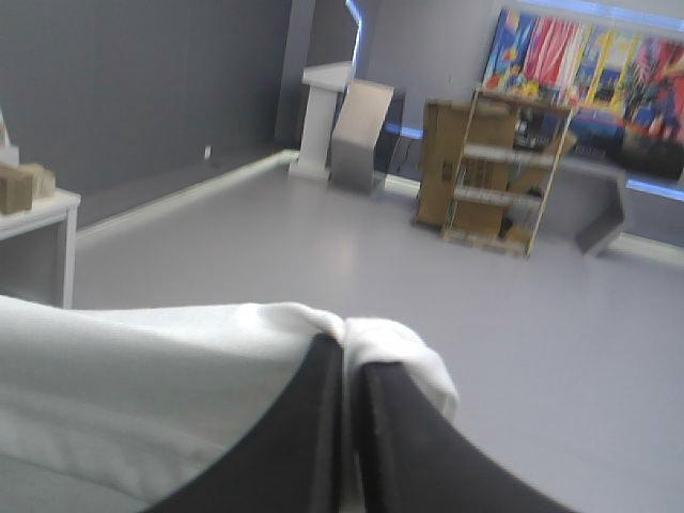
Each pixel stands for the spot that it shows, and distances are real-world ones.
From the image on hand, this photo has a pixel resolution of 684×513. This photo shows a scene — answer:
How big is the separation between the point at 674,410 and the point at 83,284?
3329mm

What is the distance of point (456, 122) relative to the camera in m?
4.89

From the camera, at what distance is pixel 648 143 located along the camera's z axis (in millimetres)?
5237

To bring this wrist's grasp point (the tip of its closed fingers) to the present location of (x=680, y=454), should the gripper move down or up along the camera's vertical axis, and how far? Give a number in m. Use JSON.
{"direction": "down", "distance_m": 1.037}

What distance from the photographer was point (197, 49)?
4.29 metres

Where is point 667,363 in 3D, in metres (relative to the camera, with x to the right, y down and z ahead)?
(2.093, 0.850, 3.418)

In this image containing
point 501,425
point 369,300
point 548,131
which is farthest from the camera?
point 548,131

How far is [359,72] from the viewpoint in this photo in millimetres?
6130

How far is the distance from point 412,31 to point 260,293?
3877 millimetres

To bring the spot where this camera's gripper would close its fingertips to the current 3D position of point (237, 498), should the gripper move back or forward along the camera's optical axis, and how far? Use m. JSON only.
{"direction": "back", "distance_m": 0.061}

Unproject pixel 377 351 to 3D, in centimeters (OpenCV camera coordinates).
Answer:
(0.7, 2.4, 10.6)

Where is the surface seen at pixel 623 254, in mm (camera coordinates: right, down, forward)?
(2930, 243, 5524)

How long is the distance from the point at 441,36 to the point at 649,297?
3.32 m

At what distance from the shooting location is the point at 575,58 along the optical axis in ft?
17.59

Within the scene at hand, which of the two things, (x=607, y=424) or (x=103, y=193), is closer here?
(x=607, y=424)

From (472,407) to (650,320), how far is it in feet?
7.41

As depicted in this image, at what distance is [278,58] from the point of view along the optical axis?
6.00 metres

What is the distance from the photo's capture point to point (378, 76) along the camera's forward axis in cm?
607.2

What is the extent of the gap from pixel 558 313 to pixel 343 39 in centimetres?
390.9

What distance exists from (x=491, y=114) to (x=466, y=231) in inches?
43.03

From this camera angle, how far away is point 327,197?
5520 mm

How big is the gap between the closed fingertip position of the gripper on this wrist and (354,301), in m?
3.30

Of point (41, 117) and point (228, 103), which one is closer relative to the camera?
point (41, 117)

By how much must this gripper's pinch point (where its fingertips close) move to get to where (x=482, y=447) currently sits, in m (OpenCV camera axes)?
(0.615, 0.909, 2.197)

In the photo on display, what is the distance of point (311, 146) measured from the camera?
6098 mm

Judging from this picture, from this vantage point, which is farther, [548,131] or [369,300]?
[548,131]

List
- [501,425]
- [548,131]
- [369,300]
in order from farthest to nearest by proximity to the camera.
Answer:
[548,131] > [369,300] > [501,425]
